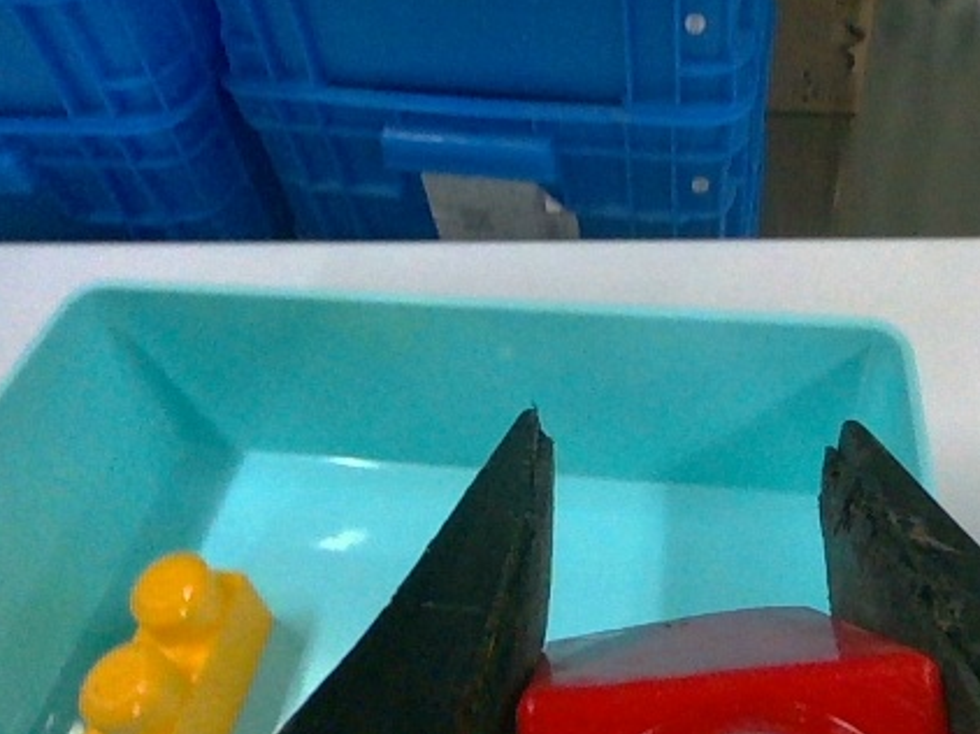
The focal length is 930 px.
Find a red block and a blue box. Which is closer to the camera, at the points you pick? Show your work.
Red block: pixel (769, 688), depth ≈ 6.8 cm
Blue box: pixel (296, 437), depth ≈ 40.7 cm
Comparison: 6.8 < 40.7
Answer: red block
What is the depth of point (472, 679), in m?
0.06
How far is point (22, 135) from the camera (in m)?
0.55
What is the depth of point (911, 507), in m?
0.08
